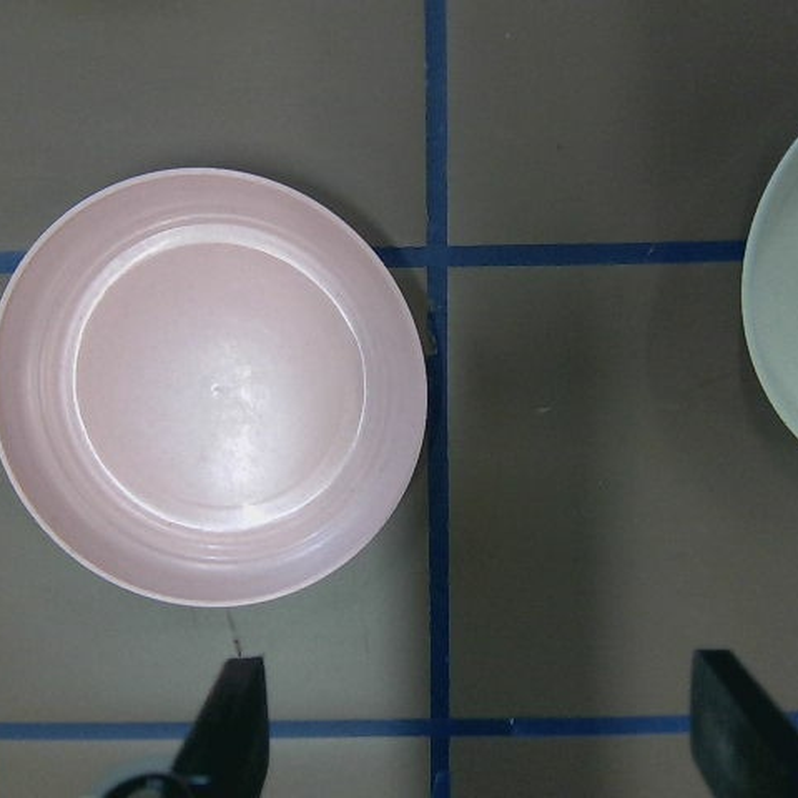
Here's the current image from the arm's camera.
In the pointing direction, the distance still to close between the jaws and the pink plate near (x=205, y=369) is 8.6 in.
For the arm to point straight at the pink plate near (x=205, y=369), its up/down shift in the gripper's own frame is 1.9 in up.
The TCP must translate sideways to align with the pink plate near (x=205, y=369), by 4.5 in to the left.
